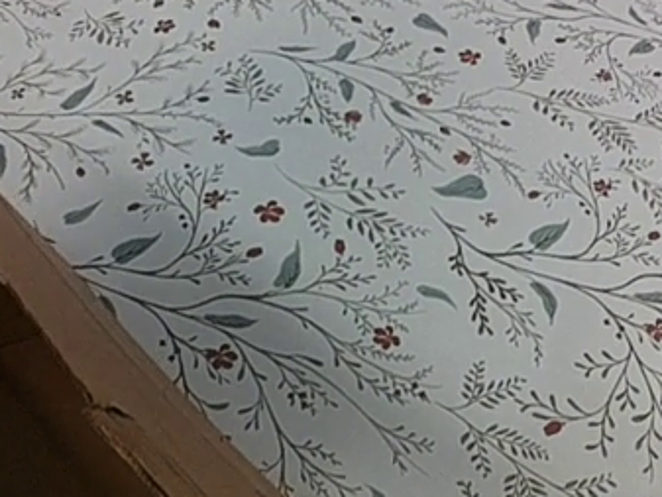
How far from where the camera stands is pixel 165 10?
50.2cm

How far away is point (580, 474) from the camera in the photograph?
318mm

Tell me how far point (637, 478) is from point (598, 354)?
7.4 centimetres

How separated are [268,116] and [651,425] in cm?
30.7

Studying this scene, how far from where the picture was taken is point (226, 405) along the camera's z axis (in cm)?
33.7

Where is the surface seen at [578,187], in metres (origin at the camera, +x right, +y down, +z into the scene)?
(0.162, -0.039, 0.416)

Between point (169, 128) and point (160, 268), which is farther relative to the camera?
point (169, 128)

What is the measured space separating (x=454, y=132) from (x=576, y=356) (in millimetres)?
171

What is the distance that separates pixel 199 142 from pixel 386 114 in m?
0.126

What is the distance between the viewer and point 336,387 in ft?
1.128

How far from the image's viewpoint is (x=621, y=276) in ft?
1.249

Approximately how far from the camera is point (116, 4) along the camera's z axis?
0.507 metres

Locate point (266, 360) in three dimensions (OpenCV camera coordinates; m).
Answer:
(-0.034, 0.059, 0.351)

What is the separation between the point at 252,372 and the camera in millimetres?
347

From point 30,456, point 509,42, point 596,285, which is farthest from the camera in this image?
point 509,42

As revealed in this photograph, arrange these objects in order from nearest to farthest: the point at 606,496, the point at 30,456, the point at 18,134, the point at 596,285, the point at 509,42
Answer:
the point at 30,456, the point at 606,496, the point at 596,285, the point at 18,134, the point at 509,42

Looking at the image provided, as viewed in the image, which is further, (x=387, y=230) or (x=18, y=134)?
(x=18, y=134)

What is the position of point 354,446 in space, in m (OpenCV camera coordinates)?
(0.011, 0.100, 0.327)

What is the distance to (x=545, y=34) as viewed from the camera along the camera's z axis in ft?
1.633

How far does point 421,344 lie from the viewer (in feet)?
1.173

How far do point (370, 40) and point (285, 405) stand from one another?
0.928ft

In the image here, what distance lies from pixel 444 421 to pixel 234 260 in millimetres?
148

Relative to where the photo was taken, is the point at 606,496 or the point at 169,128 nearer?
the point at 606,496
